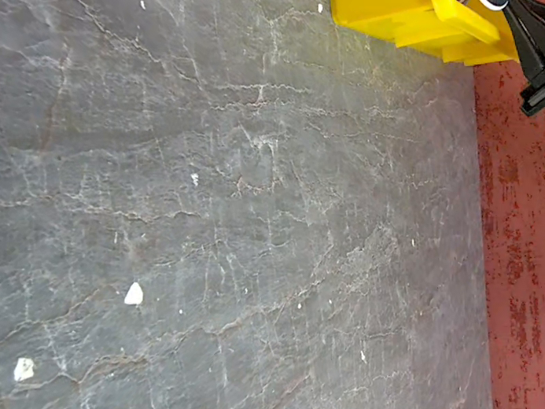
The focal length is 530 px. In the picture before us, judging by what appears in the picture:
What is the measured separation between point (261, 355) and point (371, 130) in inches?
8.17

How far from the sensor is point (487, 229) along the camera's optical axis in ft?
2.61

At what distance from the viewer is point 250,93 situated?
0.31 metres

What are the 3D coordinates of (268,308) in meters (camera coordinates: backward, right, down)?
(-0.317, 0.001, 0.054)

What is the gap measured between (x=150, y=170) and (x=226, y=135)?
53 millimetres

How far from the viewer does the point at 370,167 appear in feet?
1.43

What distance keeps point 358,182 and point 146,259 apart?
8.13 inches

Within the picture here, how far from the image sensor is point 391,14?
365 mm

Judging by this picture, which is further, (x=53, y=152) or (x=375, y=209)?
(x=375, y=209)

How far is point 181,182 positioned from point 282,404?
139 millimetres

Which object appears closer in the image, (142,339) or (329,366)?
(142,339)

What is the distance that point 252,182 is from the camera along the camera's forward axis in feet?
1.02

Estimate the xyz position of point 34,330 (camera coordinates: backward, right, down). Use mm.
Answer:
(-211, -79, 39)

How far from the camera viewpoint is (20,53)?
8.23 inches

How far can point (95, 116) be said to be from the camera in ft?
0.76

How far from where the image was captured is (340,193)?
0.39 metres

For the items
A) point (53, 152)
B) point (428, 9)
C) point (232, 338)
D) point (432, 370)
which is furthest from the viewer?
point (432, 370)

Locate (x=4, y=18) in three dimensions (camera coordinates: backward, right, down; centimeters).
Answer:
(-20.5, -9.2, -6.3)

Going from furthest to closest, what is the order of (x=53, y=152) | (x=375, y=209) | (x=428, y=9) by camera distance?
1. (x=375, y=209)
2. (x=428, y=9)
3. (x=53, y=152)

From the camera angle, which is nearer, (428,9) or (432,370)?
(428,9)

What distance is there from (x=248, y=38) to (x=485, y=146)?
60.9cm

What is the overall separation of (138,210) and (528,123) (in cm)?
70.3

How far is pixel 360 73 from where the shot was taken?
0.43 meters
